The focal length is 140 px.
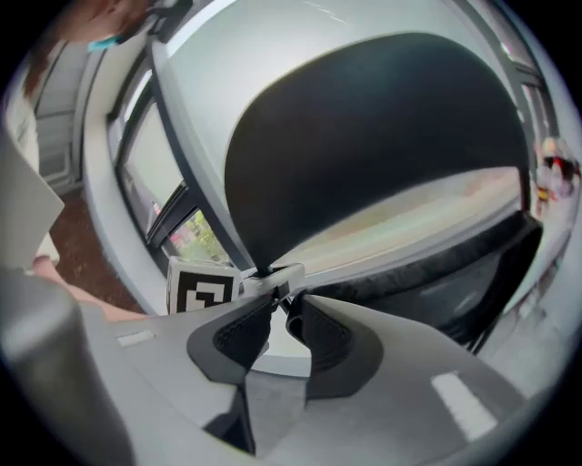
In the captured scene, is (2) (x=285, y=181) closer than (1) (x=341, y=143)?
No

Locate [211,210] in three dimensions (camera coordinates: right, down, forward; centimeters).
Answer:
(-29.7, -6.9, 48.1)

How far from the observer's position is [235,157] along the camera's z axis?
147 mm

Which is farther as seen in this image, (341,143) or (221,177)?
(221,177)

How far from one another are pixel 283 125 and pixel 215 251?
0.810 m

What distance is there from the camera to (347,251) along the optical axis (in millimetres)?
549

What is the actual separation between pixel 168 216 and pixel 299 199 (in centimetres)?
79.2

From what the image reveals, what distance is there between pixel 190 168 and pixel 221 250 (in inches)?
18.26

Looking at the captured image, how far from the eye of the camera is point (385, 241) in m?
0.487

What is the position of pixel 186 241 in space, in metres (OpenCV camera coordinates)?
(-0.697, 0.087, 0.807)

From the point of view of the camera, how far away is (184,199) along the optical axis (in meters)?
0.525

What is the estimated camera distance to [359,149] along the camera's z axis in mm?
113

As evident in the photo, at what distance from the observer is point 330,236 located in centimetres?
54.9

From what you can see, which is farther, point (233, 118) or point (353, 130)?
point (233, 118)

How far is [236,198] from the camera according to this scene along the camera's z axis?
0.550 feet

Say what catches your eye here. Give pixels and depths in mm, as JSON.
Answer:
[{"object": "backrest", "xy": [373, 146], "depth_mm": 116}]

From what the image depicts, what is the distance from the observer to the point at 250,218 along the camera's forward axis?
0.571ft

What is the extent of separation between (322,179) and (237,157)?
0.332ft
